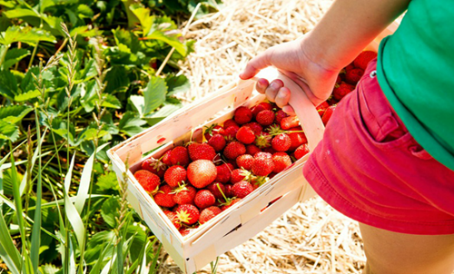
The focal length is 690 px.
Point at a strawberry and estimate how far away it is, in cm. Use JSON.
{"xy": [202, 172], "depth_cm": 85.5}
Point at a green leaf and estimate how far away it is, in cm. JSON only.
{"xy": [154, 94], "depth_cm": 103.3}
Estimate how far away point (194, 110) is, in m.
0.873
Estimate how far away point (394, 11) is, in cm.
65.6
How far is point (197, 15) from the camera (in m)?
1.264
